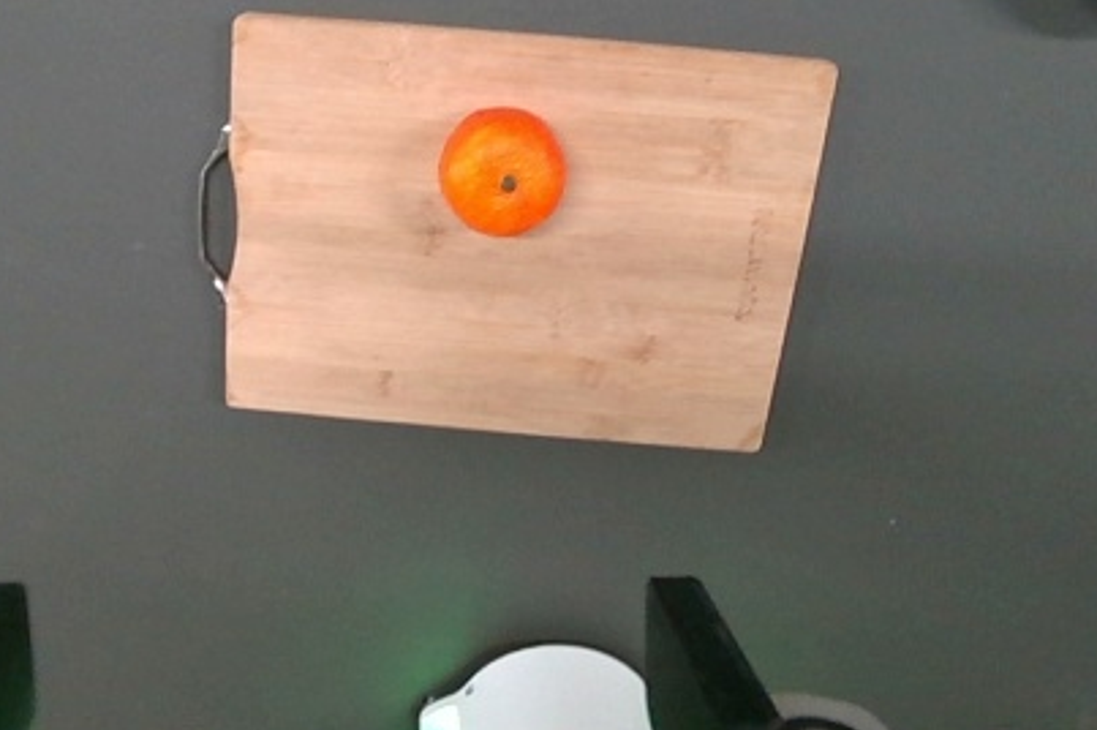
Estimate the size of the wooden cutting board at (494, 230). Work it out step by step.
Real size: about 32.1 cm
Opposite edges: (239, 209), (797, 256)
Size in the image = sqrt((797 - 239)^2 + (256 - 209)^2) = 560 px
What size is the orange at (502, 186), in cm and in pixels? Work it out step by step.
Real size: about 6.7 cm
Opposite edges: (502, 107), (502, 235)
Size in the image = 235 - 107 = 128 px
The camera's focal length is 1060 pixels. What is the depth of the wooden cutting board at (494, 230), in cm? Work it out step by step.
Depth = focal length * real size / size in the image = 1060 * 32.1 / 560 = 60.8 cm
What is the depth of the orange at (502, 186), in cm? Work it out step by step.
Depth = focal length * real size / size in the image = 1060 * 6.7 / 128 = 55.5 cm
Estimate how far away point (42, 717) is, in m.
0.744
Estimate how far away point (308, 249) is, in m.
0.615
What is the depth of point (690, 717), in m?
0.126
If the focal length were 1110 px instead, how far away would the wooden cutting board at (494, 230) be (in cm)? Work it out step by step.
Depth = focal length * real size / size in the image = 1110 * 32.1 / 560 = 63.6 cm
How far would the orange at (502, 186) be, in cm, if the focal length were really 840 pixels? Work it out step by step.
Depth = focal length * real size / size in the image = 840 * 6.7 / 128 = 44.0 cm
